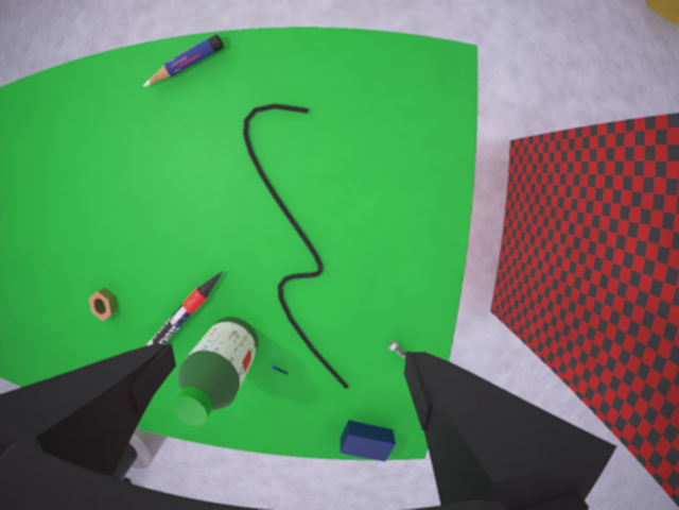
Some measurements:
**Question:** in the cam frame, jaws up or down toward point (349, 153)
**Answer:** up

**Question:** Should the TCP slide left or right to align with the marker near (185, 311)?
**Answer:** left

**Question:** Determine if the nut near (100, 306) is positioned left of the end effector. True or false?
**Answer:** true

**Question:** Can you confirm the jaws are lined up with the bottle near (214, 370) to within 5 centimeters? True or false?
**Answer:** false

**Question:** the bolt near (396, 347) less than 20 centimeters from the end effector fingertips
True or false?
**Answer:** false

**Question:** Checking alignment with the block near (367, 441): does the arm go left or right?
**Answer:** right

